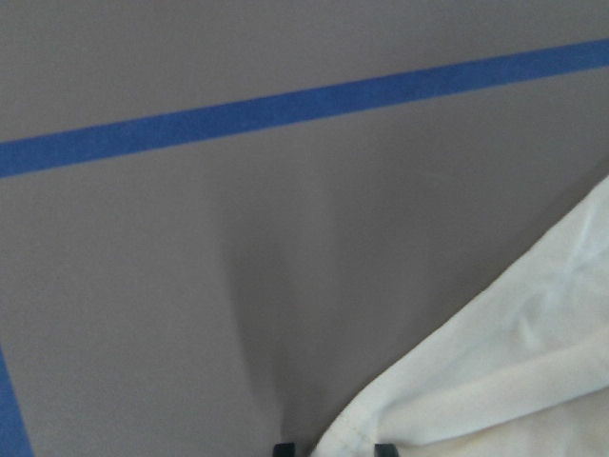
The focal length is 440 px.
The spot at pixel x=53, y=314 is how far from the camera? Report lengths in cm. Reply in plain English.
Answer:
The distance from the camera to the spot at pixel x=53, y=314 comes out to 13.9cm.
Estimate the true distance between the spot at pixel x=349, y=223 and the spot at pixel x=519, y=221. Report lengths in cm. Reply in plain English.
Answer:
The distance from the spot at pixel x=349, y=223 to the spot at pixel x=519, y=221 is 6.6cm.
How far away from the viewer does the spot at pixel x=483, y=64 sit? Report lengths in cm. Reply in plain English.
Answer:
The camera is separated from the spot at pixel x=483, y=64 by 15.8cm.
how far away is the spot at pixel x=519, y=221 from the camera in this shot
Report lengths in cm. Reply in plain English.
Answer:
The z-distance from the camera to the spot at pixel x=519, y=221 is 16.6cm.
